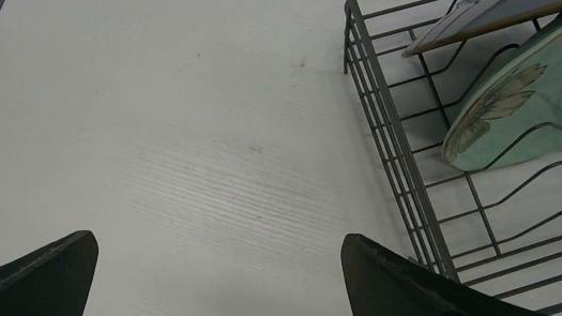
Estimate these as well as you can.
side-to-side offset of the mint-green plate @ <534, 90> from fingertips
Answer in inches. 8.1 inches to the right.
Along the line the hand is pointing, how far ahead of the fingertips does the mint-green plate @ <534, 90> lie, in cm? 14.8 centimetres along the approach axis.
